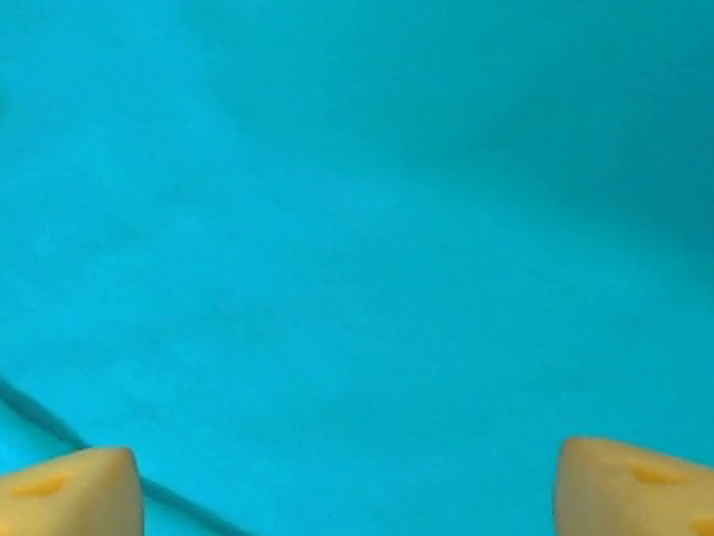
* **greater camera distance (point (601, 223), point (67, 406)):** point (67, 406)
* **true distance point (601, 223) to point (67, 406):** 0.16 m
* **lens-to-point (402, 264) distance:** 0.20 m
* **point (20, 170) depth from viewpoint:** 0.23 m
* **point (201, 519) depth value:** 0.22 m
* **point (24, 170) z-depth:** 0.23 m
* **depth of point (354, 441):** 0.20 m
